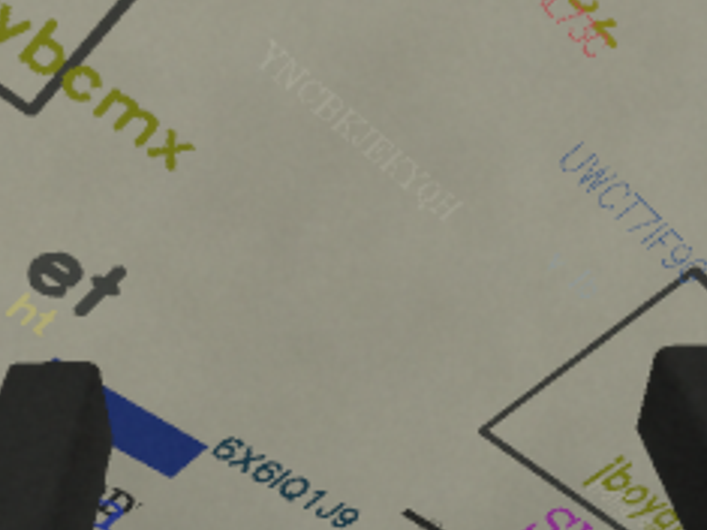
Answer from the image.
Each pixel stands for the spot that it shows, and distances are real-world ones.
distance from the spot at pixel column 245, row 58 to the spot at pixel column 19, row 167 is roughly 41 mm
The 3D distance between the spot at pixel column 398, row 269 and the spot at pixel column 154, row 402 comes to 54 mm.
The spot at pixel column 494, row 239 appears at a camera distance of 154 mm.
